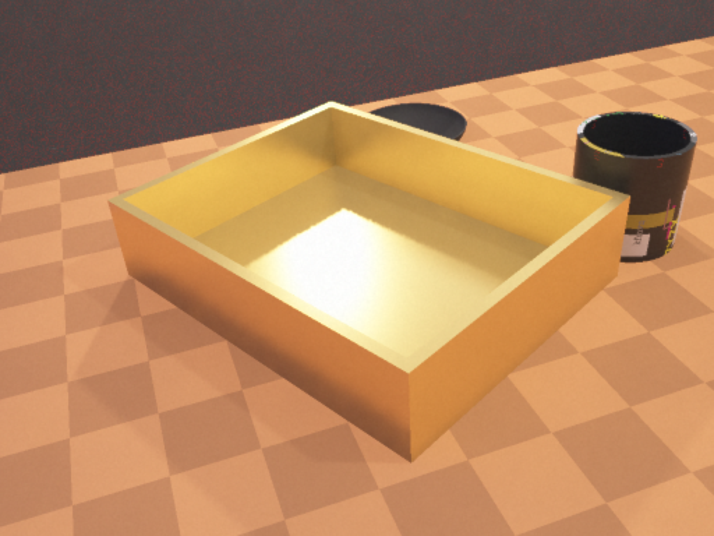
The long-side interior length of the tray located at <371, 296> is 23.2 cm.
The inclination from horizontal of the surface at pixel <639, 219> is 89°.
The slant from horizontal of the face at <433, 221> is 0°.
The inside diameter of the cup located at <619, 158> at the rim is 6.3 cm.
